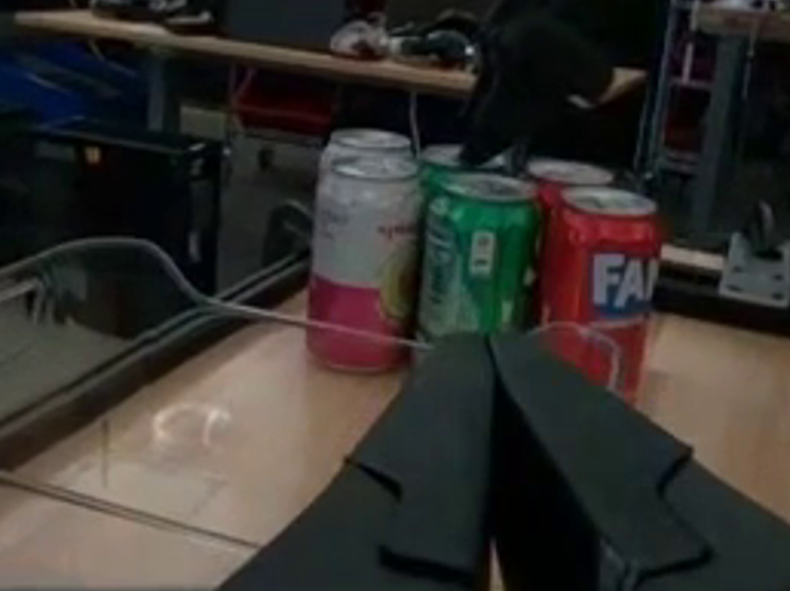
> Suppose the green can located at (479, 231) and the red can located at (601, 237) swapped spots. In the image, which side of the red can located at (601, 237) would the green can located at (479, 231) then be on: right or left?
[A] left
[B] right
[B]
> If the silver can located at (362, 212) were turned to face the red can located at (601, 237), would it be facing to the right or left in the photo?
[A] right
[B] left
[A]
